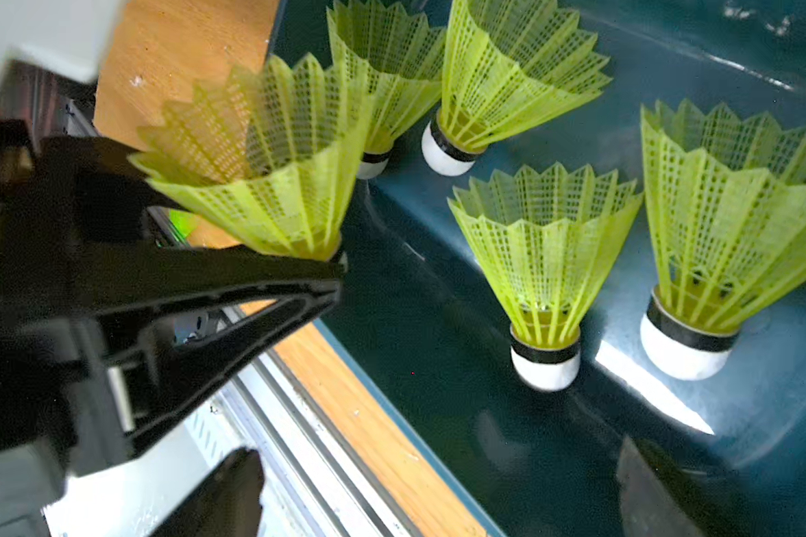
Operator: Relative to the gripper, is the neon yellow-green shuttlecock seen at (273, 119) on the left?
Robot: yes
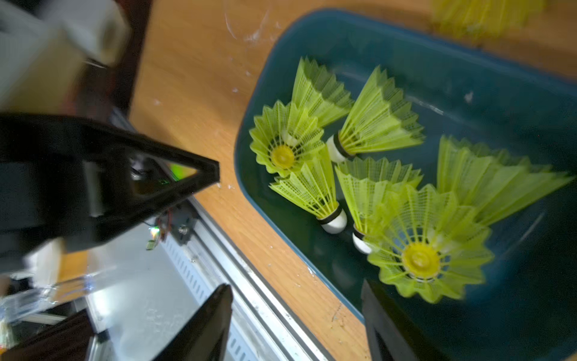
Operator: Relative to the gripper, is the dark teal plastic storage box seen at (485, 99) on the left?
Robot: no
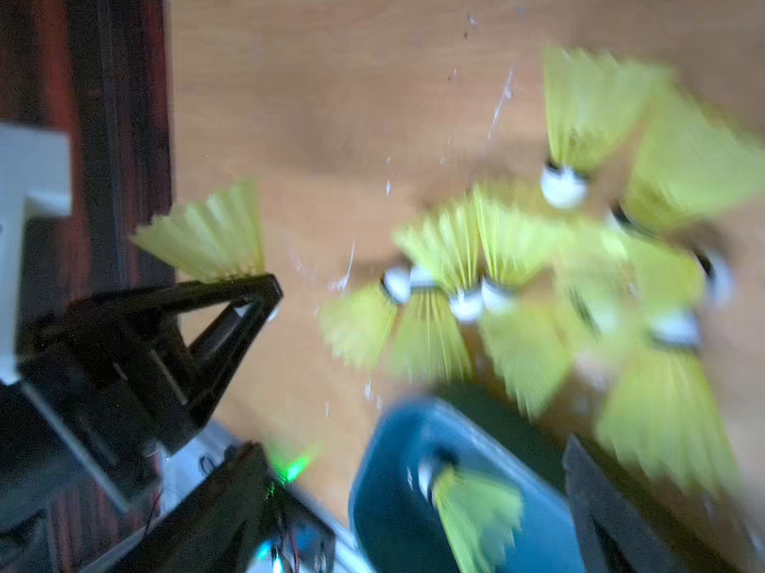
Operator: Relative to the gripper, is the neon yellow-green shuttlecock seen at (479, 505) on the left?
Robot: no
